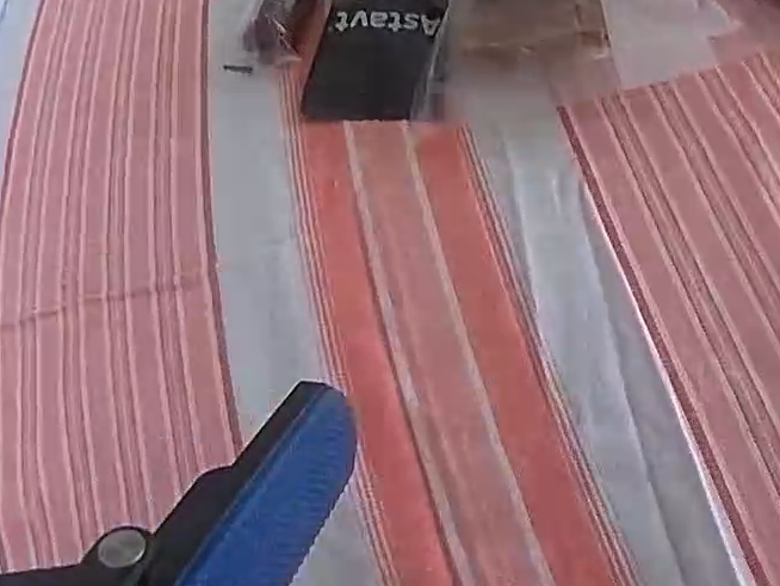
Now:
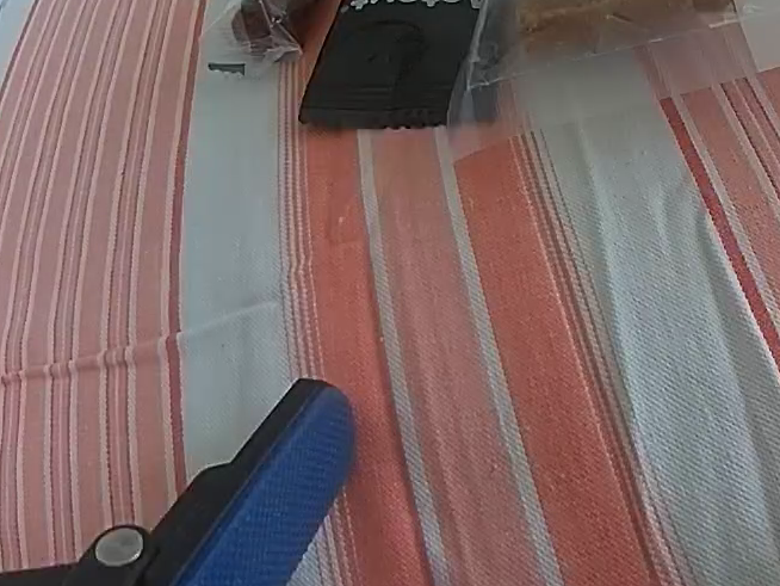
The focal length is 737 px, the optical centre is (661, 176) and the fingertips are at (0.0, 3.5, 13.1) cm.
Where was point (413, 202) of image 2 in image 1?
[386, 175]
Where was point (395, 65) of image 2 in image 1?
[370, 75]
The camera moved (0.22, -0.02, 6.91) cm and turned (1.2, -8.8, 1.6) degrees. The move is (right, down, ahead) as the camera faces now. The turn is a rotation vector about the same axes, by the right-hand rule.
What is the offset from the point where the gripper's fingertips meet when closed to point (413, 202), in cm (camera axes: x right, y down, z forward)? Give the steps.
Match in image 1: (386, 175)
Lens distortion: too large to triangulate
Depth by eye ~ 13.7 cm
Right of the camera ~ -4.8 cm
Down from the camera ~ 0.5 cm
From the fingertips = (right, down, depth) - fingertips = (-4.8, 0.5, 13.7) - (0.0, 3.5, 13.1) = (-4.8, -3.0, 0.6) cm
Between the fingers? no
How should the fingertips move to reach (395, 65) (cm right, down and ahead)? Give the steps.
Match in image 1: (370, 75)
Lens distortion: too large to triangulate
Depth by eye ~ 15.1 cm
Right of the camera ~ -5.8 cm
Down from the camera ~ -2.4 cm
From the fingertips = (right, down, depth) - fingertips = (-5.8, -2.4, 15.1) - (0.0, 3.5, 13.1) = (-5.8, -5.9, 2.0) cm
Between the fingers? no
